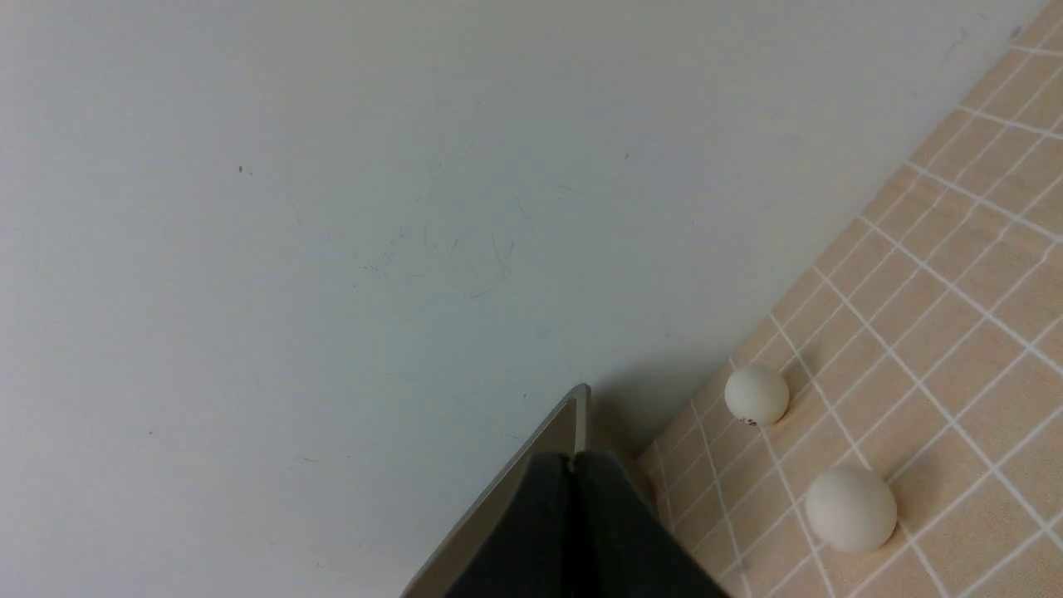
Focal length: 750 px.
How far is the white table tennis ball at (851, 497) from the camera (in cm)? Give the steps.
True span ≈ 3.8 cm
Opposite edges: (851, 466), (851, 551)
Span in pixels = 551 − 466 = 85 px
Distance from the camera = focal length × true span ÷ span in pixels = 750 × 3.8 ÷ 85 = 33.5 cm
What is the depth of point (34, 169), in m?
0.571
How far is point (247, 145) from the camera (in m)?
0.561
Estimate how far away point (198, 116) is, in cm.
55.2
